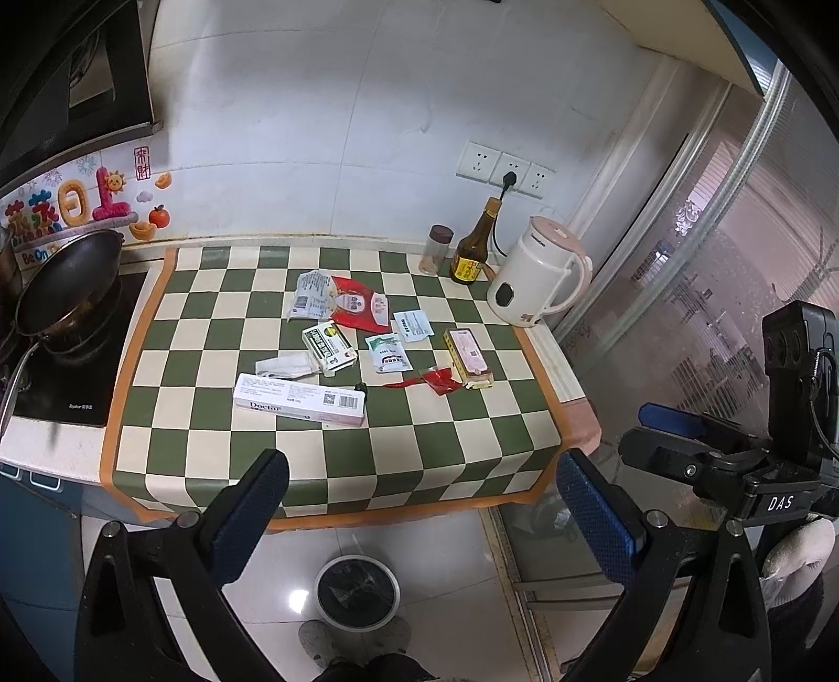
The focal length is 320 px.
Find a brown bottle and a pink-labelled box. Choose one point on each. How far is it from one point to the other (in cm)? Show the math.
Brown bottle: at (472, 252), depth ≈ 74.2 cm
Pink-labelled box: at (469, 357), depth ≈ 63.9 cm
Difference in the image plane ≈ 25.4 cm
Depth difference = 74.2 - 63.9 = 10.3 cm
Distance = √(difference in the image plane² + depth difference²) = √(25.4² + 10.3²) = 27.4 cm
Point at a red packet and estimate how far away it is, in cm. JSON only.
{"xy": [359, 307], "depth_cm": 65.8}
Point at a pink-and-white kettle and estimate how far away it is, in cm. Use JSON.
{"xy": [540, 280], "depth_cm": 66.0}
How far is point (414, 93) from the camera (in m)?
0.482
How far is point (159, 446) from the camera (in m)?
0.354
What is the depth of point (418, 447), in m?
0.505
